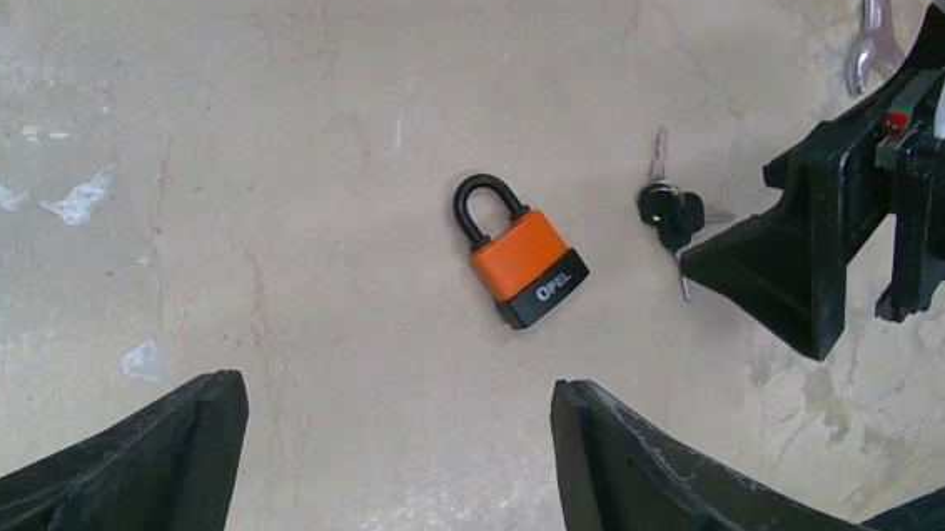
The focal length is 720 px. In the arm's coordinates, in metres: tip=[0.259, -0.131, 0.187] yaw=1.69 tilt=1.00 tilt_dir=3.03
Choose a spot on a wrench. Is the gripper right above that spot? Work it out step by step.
Wrench: at (874, 57)
Where the gripper would land: (277, 372)
Gap right in the picture ≈ 0.365 m
Gap up in the picture ≈ 0.198 m
Picture right, in the arm's axes = (cos(yaw), sin(yaw)) = (cos(1.69), sin(1.69)) = (-0.119, 0.993)
Picture up, in the arm's axes = (-sin(yaw), cos(yaw)) = (-0.993, -0.119)
Move = gap right * picture right + gap up * picture up = 0.365 * (-0.119, 0.993) + 0.198 * (-0.993, -0.119) = (-0.240, 0.339) m
Target = tip + move = (0.259, -0.131) + (-0.240, 0.339) = (0.019, 0.208) m
Distance to move = sqrt((-0.240)^2 + 0.339^2) = 0.415 m
Lined up (within 0.02 m)? 0.415 >= 0.02, so no
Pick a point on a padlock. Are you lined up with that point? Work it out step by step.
Padlock: at (530, 268)
Where the gripper would land: (277, 372)
Gap right in the picture ≈ 0.112 m
Gap up in the picture ≈ 0.049 m
Picture right, in the arm's axes = (cos(yaw), sin(yaw)) = (cos(1.69), sin(1.69)) = (-0.119, 0.993)
Picture up, in the arm's axes = (-sin(yaw), cos(yaw)) = (-0.993, -0.119)
Move = gap right * picture right + gap up * picture up = 0.112 * (-0.119, 0.993) + 0.049 * (-0.993, -0.119) = (-0.062, 0.105) m
Target = tip + move = (0.259, -0.131) + (-0.062, 0.105) = (0.197, -0.026) m
Distance to move = sqrt((-0.062)^2 + 0.105^2) = 0.122 m
Lined up (within 0.02 m)? 0.122 >= 0.02, so no
